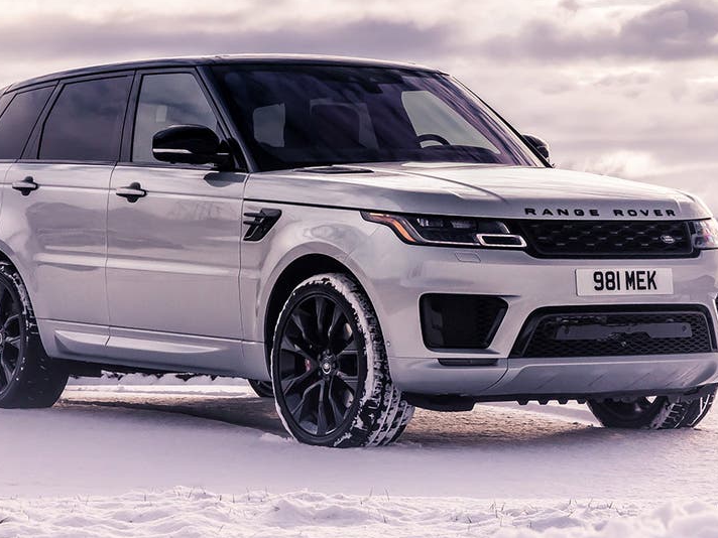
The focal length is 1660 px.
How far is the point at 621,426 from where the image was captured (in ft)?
31.4

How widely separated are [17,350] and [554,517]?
5.50 metres

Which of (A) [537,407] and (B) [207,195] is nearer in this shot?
(B) [207,195]

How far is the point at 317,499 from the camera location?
611cm

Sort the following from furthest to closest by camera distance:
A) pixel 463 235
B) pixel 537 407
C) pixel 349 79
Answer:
1. pixel 537 407
2. pixel 349 79
3. pixel 463 235

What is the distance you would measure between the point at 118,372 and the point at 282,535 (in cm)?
448

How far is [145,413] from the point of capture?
1044cm

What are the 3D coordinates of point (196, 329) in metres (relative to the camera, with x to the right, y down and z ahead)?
(-0.87, 0.33, 8.85)

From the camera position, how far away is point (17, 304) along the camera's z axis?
1025 cm

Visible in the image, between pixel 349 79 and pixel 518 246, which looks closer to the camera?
pixel 518 246

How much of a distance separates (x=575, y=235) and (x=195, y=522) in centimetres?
294

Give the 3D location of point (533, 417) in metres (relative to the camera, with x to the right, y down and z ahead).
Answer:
(1.09, 0.92, 10.36)

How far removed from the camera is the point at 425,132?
938 centimetres

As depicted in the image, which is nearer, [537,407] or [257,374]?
[257,374]

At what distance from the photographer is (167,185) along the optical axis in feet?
29.6

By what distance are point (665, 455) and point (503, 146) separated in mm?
2265

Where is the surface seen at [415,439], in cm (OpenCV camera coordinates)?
(30, 90, 880)

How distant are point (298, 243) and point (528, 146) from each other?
2.24 metres

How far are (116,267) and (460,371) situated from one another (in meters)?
2.49

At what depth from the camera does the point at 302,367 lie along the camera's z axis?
27.1 feet

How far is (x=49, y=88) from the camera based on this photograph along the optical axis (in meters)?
10.6

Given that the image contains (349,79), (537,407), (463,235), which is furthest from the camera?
(537,407)

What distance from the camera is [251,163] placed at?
8.67 m
